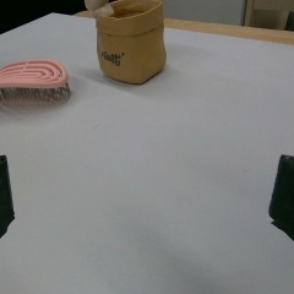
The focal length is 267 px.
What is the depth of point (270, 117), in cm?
23.4
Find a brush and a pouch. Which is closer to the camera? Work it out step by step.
Brush: at (0, 82), depth ≈ 30.8 cm
Pouch: at (131, 39), depth ≈ 27.9 cm
Comparison: 27.9 < 30.8
Closer to the camera: pouch
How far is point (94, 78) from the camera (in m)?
0.346
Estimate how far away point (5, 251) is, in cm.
17.7
